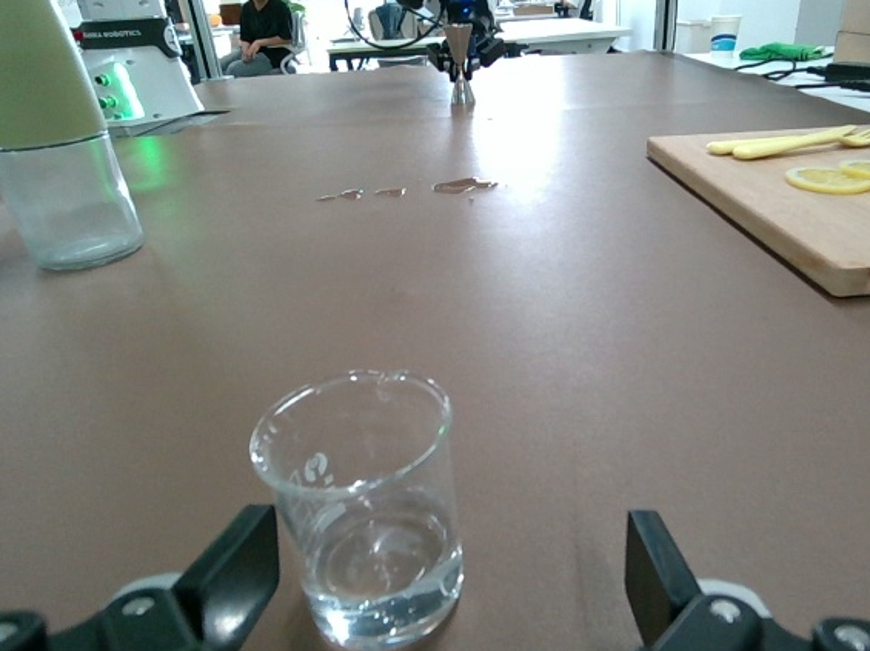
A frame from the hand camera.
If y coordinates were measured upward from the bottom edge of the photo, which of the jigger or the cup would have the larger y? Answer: the jigger
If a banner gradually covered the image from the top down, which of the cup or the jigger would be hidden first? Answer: the jigger
